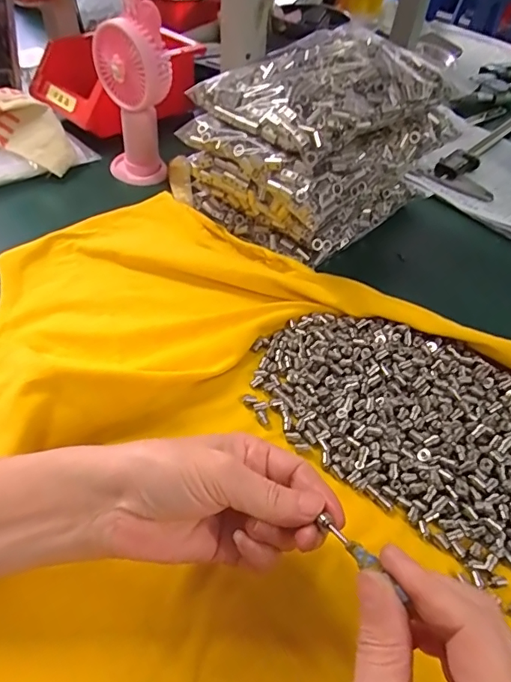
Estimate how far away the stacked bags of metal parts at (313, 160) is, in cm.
45.6
